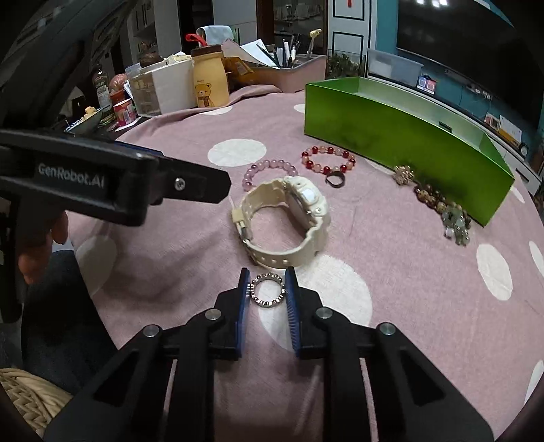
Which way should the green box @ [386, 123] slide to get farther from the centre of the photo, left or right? right
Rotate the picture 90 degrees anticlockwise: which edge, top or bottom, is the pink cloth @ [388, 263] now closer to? top
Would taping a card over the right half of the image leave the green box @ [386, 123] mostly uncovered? no
